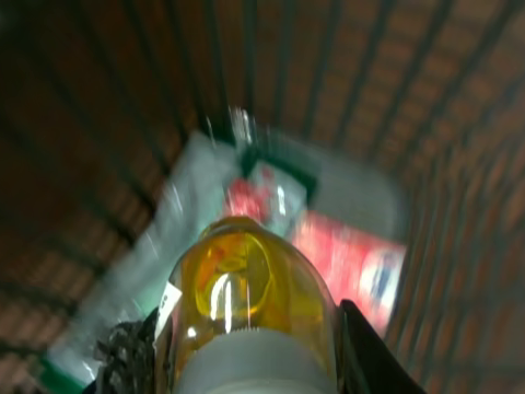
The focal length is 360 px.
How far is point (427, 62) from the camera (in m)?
0.26
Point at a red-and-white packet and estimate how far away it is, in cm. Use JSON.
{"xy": [358, 261], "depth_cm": 22.2}
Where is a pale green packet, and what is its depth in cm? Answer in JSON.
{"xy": [164, 246], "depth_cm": 30.9}
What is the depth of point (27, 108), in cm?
19.1
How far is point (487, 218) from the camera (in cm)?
22.0
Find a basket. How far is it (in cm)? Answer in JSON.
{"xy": [432, 130], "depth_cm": 29.5}
